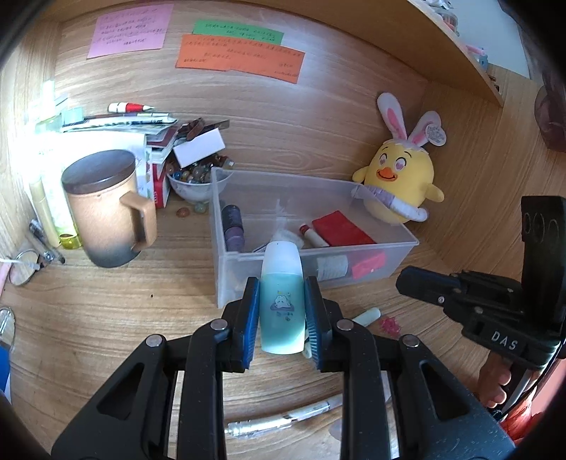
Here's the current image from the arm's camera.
**Question:** How far is the purple tube located at [232, 226] located from the small blue bottle located at [282, 308]? In inches, please. Roughly is fine. Reply in plain English.
**Answer:** The purple tube located at [232, 226] and the small blue bottle located at [282, 308] sit about 7 inches from each other.

**Question:** How far is the small red-capped stick located at [313, 235] located from pixel [319, 129]? In inches, please. Roughly is fine. Reply in plain English.
**Answer:** The small red-capped stick located at [313, 235] and pixel [319, 129] sit about 9 inches from each other.

**Question:** How far is pixel [451, 171] located from the lidded brown mug located at [106, 209]? In inches, please. Roughly is fine. Reply in plain English.
**Answer:** Pixel [451, 171] and the lidded brown mug located at [106, 209] sit about 22 inches from each other.

**Question:** How far is the red box located at [341, 228] located from the yellow plush chick located at [402, 177]? In inches, please. Roughly is fine. Reply in plain English.
**Answer:** The red box located at [341, 228] and the yellow plush chick located at [402, 177] sit about 6 inches from each other.

**Question:** How far is pixel [449, 352] located from pixel [329, 279]? In inches, please. Roughly is fine. Reply in plain English.
**Answer:** Pixel [449, 352] and pixel [329, 279] sit about 8 inches from each other.

**Question:** How far is pixel [403, 142] located from the pale tube located at [368, 315]? In inches, please. Roughly is fine. Reply in plain English.
**Answer:** Pixel [403, 142] and the pale tube located at [368, 315] sit about 14 inches from each other.

